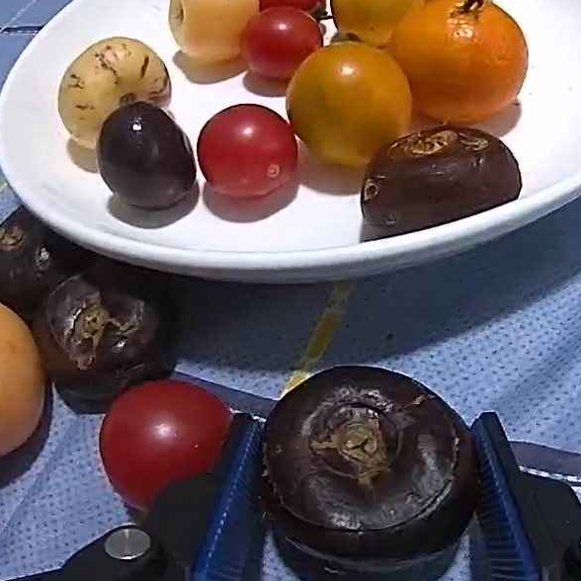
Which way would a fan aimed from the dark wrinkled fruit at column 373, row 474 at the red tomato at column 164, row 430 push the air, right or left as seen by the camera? left
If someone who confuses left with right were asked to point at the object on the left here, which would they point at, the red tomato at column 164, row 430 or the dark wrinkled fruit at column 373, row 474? the dark wrinkled fruit
